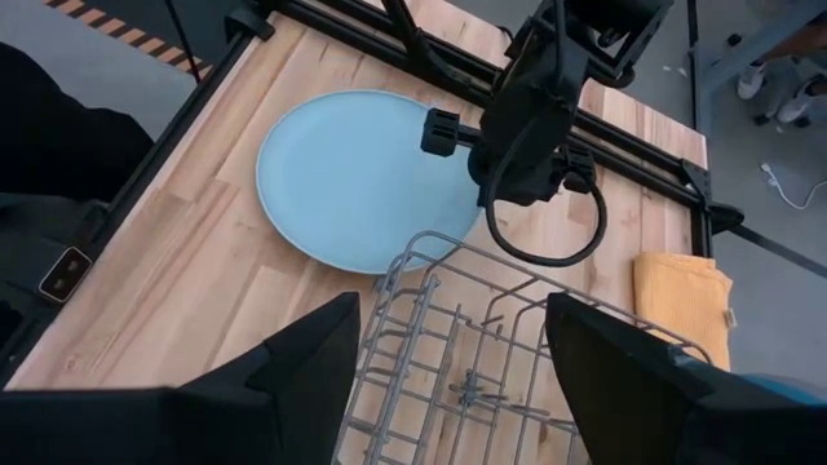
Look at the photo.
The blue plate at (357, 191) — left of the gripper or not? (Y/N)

Y.

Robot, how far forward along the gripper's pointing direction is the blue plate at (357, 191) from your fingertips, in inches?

16 inches.

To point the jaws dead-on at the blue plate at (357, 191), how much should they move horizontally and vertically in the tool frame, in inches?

Left 3 inches, then down 3 inches.

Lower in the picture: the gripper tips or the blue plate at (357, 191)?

The gripper tips.

